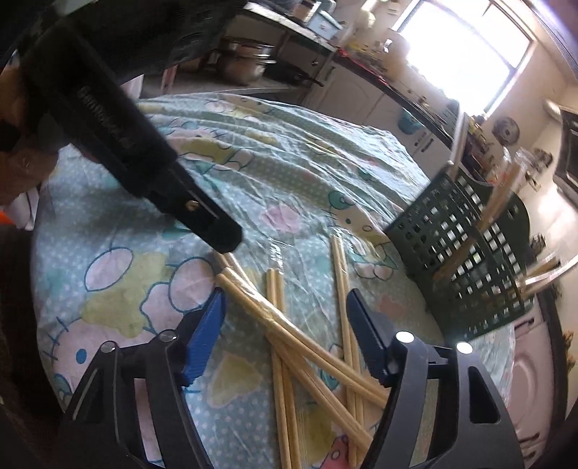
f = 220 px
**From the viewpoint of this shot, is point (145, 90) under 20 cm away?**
no

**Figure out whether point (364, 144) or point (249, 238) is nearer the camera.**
point (249, 238)

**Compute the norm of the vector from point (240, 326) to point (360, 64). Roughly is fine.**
162 cm

